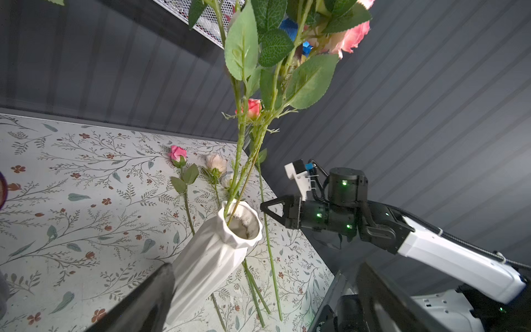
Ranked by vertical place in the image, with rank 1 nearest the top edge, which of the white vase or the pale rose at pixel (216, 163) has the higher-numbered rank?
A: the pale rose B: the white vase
B
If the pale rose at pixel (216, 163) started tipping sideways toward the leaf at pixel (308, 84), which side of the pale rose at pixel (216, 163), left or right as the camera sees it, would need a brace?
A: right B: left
A
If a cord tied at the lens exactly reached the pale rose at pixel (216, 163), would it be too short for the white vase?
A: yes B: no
B
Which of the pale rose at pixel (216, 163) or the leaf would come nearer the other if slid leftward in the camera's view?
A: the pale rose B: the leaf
B
